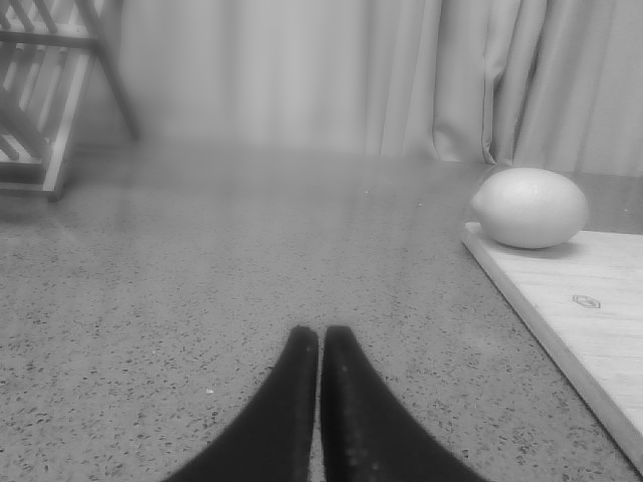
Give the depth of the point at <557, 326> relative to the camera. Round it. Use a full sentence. The depth at the point at <557, 326> is 0.30 metres.
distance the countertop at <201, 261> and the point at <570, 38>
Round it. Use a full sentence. Measured point to point, the countertop at <201, 261> and the point at <570, 38> are 0.63 metres apart.
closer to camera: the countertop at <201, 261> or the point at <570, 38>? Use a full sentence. Of the point at <570, 38> and the countertop at <201, 261>, the one nearer the lens is the countertop at <201, 261>.
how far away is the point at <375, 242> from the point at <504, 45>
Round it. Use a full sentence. The direct distance between the point at <504, 45> and the point at <375, 242> works out to 0.43 metres.
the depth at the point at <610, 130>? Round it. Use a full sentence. In camera coordinates, the point at <610, 130> has a depth of 0.80 metres.
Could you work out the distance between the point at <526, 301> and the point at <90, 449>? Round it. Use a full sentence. The actual distance between the point at <526, 301> and the point at <90, 449> is close to 0.26 metres.
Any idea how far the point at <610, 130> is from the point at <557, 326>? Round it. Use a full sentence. The Euclidean distance from the point at <610, 130> to the point at <557, 326> measures 0.63 metres.
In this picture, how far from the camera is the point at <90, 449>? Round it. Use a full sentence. As far as I can tell, the point at <90, 449> is 0.21 metres from the camera.
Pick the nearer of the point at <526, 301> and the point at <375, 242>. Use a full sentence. Of the point at <375, 242> and the point at <526, 301>, the one nearer the lens is the point at <526, 301>.
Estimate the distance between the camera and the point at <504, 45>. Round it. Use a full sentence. From where the picture was taken, the point at <504, 45> is about 0.70 metres away.
